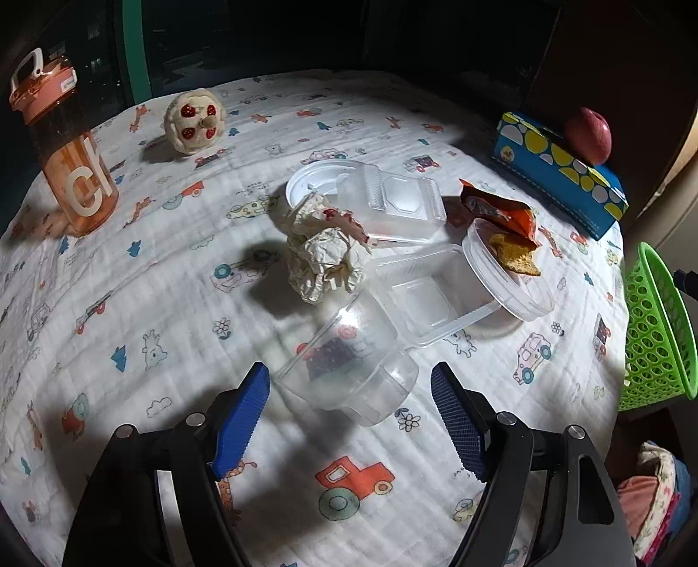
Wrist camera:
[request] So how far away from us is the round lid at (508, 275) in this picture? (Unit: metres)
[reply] 0.181 m
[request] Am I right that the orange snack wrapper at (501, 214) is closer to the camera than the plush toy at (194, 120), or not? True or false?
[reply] True
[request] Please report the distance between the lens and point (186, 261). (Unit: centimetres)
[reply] 18.4 cm
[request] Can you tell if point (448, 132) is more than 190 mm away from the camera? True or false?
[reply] True
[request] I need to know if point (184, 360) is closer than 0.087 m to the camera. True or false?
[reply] False
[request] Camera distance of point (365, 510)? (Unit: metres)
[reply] 0.112 m
